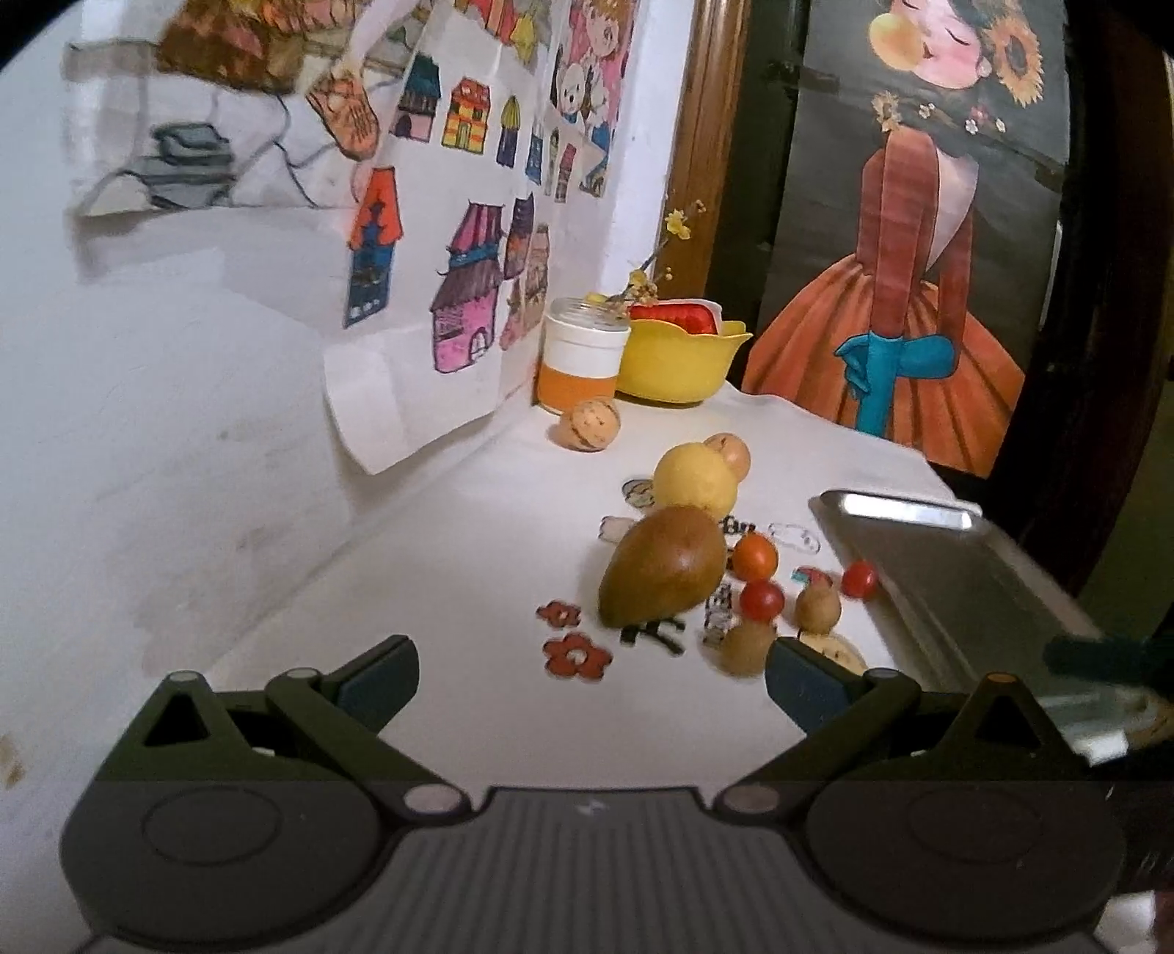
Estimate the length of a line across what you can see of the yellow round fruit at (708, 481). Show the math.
Physical size ~ 5.7 cm
Edge pixels: (655, 469), (738, 488)
Size in pixels = sqrt((738 - 655)**2 + (488 - 469)**2) = 85 px
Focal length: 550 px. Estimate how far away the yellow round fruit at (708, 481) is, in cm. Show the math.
Distance from the camera = focal length * physical size / size in pixels = 550 * 5.7 / 85 = 36.9 cm
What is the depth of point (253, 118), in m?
0.128
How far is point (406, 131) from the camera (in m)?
0.211
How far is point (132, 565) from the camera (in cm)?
13.8
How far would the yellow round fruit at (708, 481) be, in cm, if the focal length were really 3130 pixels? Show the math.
Distance from the camera = focal length * physical size / size in pixels = 3130 * 5.7 / 85 = 209.9 cm
